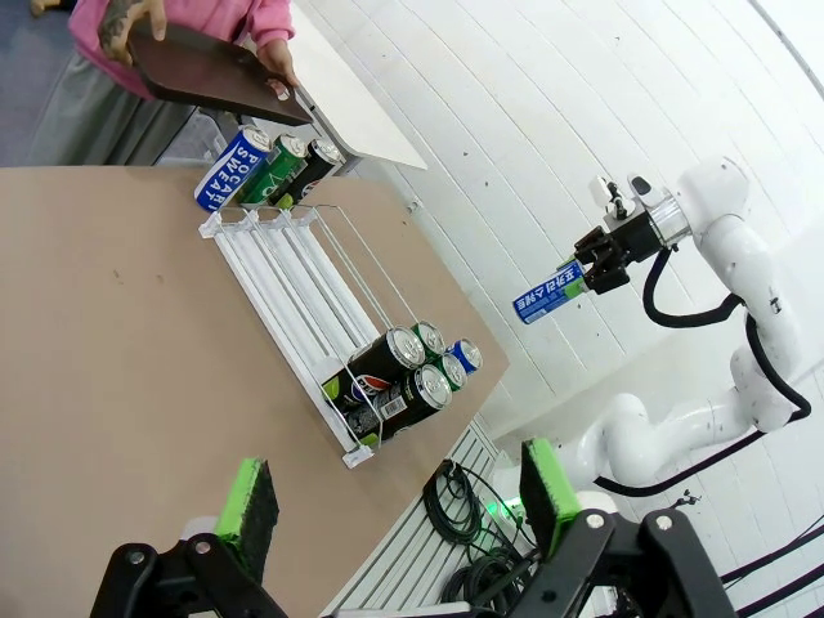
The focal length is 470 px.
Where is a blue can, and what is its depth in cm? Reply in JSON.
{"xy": [465, 350], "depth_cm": 67.0}
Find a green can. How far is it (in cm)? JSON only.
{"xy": [287, 155], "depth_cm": 63.2}
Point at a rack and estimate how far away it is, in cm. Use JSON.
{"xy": [299, 292], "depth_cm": 67.5}
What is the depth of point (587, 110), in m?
1.836
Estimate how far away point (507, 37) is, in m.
1.893
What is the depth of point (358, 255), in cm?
88.2
